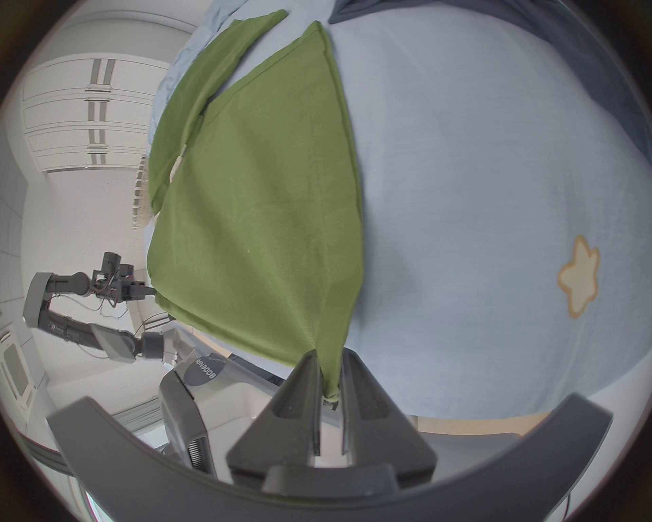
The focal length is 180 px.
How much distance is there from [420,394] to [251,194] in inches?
7.16

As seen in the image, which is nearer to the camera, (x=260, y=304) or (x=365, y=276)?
(x=365, y=276)

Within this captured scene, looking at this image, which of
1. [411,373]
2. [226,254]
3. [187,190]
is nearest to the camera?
[411,373]

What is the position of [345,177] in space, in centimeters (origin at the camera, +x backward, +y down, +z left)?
(-9.1, -4.6, -1.1)

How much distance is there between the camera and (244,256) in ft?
0.444

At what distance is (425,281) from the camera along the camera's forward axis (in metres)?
0.080

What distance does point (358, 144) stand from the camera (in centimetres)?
8.7

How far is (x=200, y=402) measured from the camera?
15.1cm

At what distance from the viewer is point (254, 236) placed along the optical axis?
12.4cm

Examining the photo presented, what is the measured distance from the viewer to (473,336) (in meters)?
0.068

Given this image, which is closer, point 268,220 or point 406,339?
point 406,339

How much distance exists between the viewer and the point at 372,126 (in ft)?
0.268

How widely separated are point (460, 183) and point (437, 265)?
4.1 centimetres

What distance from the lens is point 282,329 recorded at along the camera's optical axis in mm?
119

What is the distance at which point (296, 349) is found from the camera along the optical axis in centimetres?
11.4

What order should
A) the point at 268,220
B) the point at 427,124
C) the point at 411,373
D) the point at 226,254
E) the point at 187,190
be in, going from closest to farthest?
the point at 427,124, the point at 411,373, the point at 268,220, the point at 226,254, the point at 187,190

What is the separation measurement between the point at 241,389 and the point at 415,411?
198mm

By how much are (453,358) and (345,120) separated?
5.77 inches

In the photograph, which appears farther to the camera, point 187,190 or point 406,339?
point 187,190

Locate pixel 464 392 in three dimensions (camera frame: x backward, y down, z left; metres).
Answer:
(-0.070, 0.076, -0.081)

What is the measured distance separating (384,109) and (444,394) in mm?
170

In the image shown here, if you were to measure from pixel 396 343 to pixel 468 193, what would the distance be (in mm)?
87

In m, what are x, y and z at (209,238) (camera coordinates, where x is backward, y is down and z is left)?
(-0.158, -0.023, 0.117)
